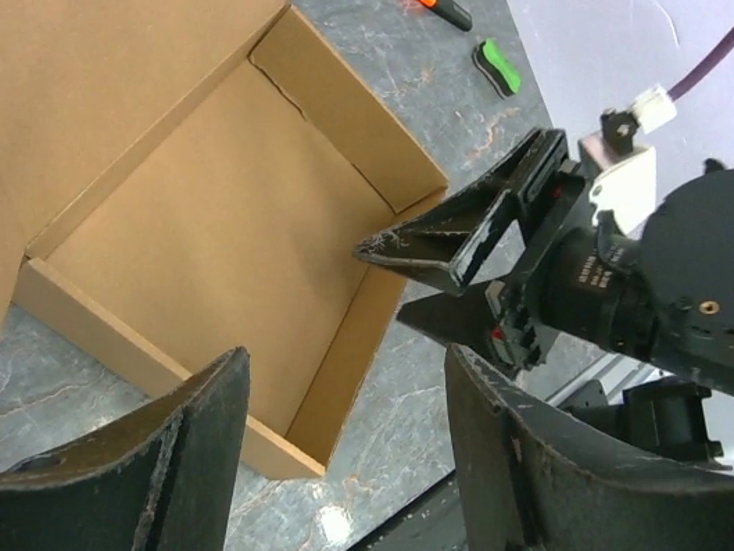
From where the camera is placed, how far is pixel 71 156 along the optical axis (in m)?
0.24

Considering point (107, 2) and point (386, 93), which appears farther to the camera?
point (386, 93)

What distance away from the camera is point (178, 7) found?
0.898ft

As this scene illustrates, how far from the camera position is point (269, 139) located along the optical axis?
0.41 m

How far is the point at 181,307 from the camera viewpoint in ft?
1.07

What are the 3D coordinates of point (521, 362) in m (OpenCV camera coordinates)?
(0.085, 0.048, 0.302)

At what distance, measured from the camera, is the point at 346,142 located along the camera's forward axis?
1.471 feet

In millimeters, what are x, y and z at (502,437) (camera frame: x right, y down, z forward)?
(23, 27, 91)

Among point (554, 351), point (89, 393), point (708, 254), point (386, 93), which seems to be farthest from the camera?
point (554, 351)

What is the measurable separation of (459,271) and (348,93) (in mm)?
211

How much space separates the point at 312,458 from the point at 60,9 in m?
0.23

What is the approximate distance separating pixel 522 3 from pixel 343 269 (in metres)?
0.60

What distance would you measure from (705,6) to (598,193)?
53.4cm

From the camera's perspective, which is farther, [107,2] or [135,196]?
[135,196]

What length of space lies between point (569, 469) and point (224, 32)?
12.70 inches

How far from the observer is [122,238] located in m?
0.32

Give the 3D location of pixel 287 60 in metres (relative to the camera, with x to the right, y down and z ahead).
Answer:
(-0.060, -0.162, 0.410)

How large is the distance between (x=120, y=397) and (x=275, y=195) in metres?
0.18

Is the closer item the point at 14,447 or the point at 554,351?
the point at 14,447

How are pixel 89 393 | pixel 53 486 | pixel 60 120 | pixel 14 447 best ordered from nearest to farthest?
pixel 53 486, pixel 60 120, pixel 14 447, pixel 89 393

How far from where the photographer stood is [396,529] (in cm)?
39.1

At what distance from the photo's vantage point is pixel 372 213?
0.47 metres

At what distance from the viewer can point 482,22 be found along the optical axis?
714 millimetres
